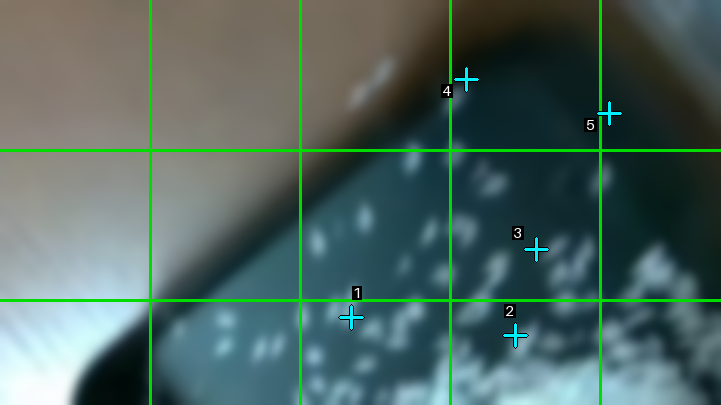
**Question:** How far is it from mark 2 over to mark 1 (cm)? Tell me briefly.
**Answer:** Close to 5.5 cm.

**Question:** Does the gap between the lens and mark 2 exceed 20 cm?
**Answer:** Yes

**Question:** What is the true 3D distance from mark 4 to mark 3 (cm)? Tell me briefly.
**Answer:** Estimated: 5.9 cm.

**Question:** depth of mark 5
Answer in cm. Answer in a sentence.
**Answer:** Its depth is about 28.4 cm.

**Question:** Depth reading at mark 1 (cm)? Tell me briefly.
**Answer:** Approximately 28.2 cm.

